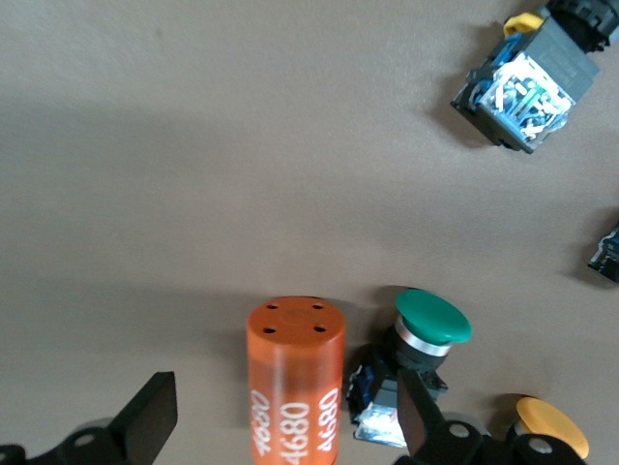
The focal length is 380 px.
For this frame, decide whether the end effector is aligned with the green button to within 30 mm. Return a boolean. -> false
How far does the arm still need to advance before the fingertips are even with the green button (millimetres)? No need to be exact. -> 9
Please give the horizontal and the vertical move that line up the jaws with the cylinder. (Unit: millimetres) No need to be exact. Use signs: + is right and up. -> [3, -2]
